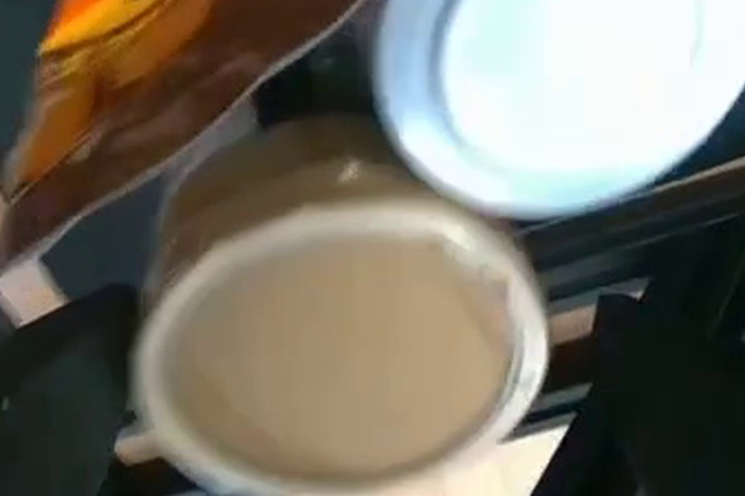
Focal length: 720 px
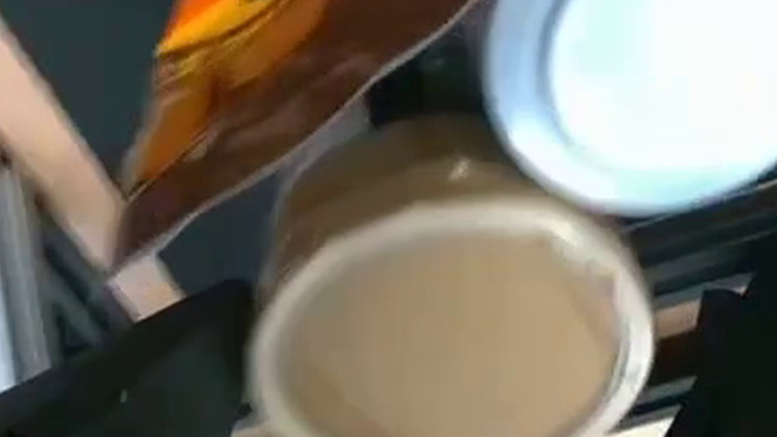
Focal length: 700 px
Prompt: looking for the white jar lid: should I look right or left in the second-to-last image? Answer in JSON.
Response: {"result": "right"}

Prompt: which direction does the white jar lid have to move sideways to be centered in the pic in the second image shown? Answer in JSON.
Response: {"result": "left"}

